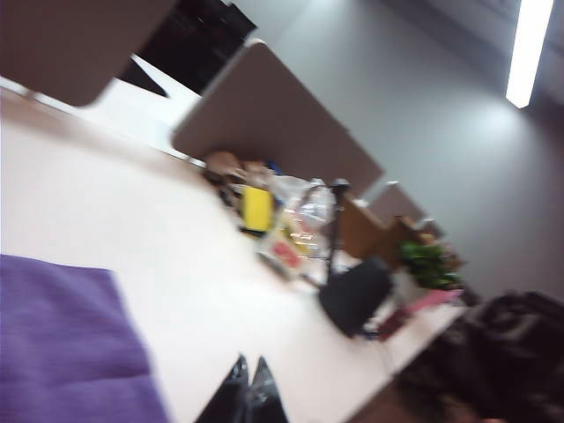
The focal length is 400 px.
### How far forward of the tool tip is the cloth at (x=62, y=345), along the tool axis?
20.0 cm more.

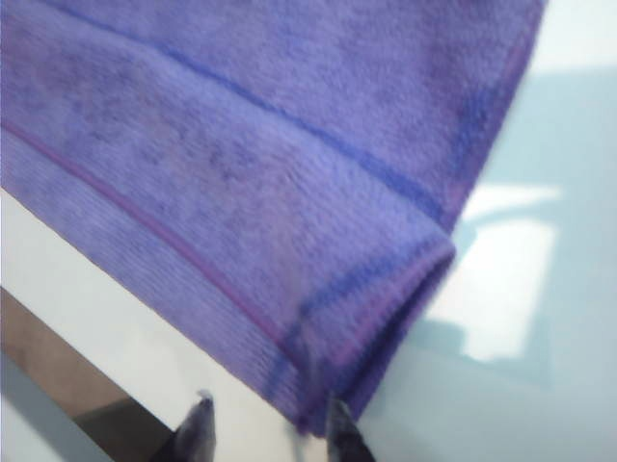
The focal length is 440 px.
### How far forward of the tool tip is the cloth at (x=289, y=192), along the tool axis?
5.9 cm more.

